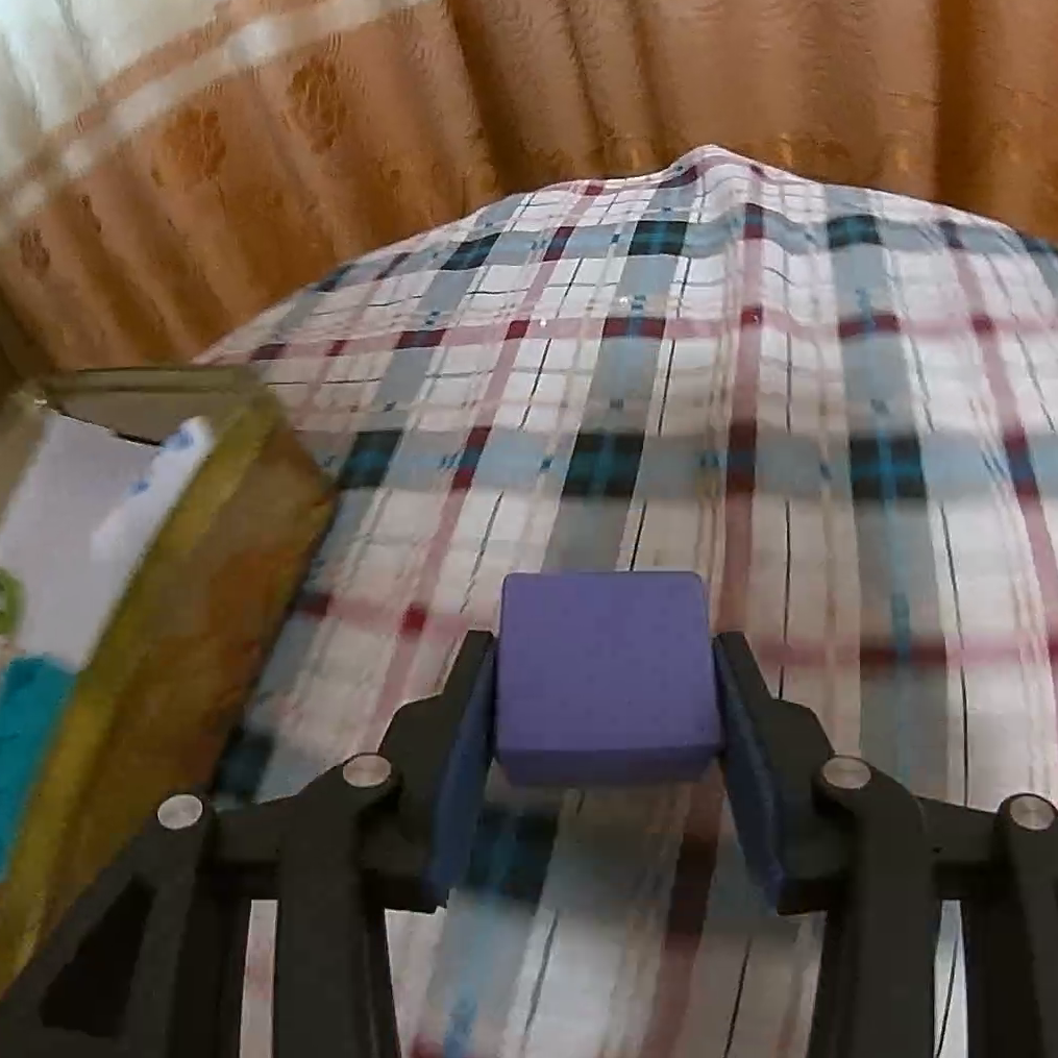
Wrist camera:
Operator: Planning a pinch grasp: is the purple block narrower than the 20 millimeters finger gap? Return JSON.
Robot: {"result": false}
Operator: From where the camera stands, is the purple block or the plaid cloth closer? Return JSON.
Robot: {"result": "purple block"}
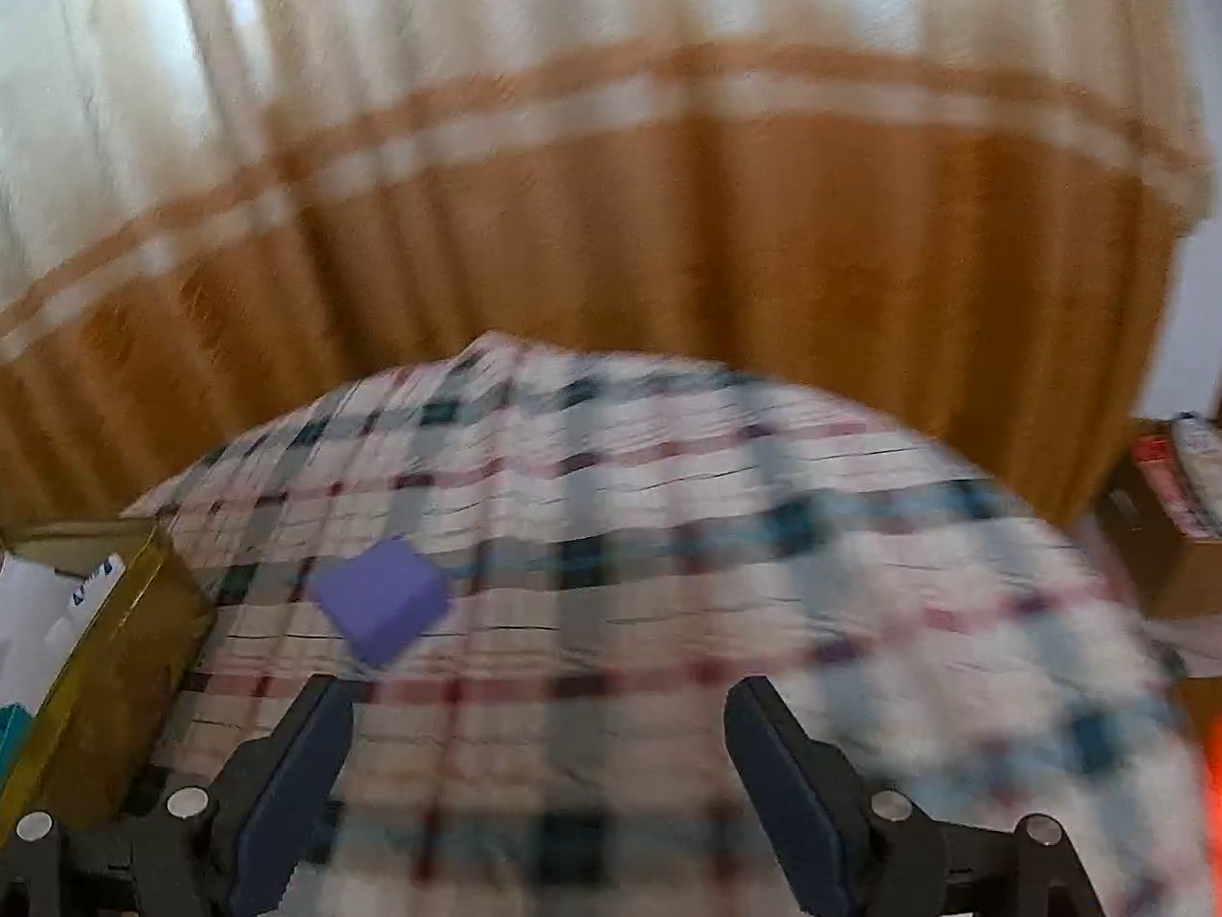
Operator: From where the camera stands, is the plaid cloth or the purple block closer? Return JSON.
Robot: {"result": "plaid cloth"}
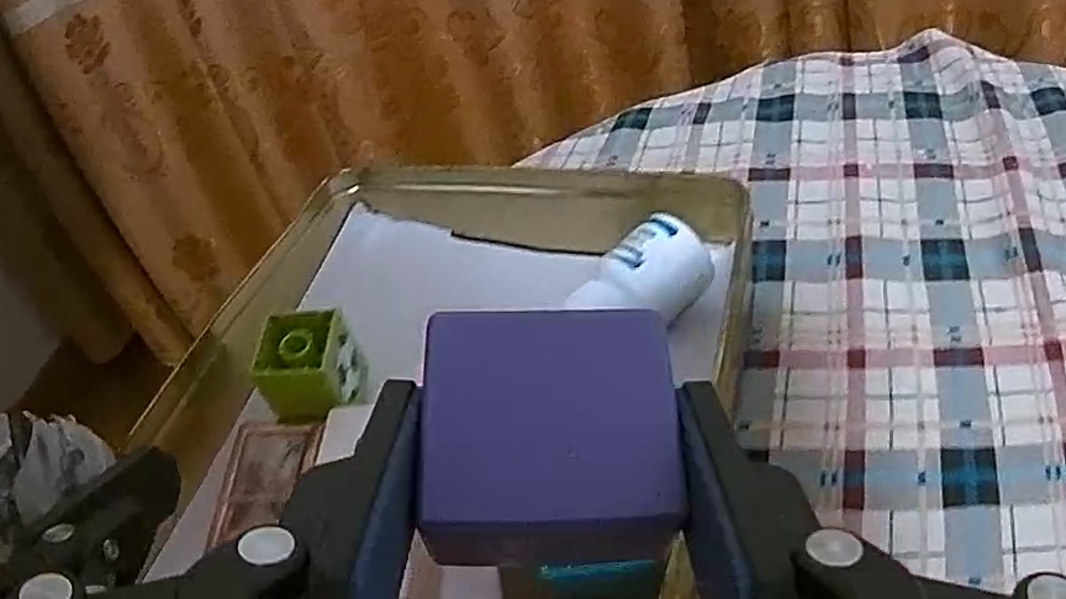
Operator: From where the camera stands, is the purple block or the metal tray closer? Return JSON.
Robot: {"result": "purple block"}
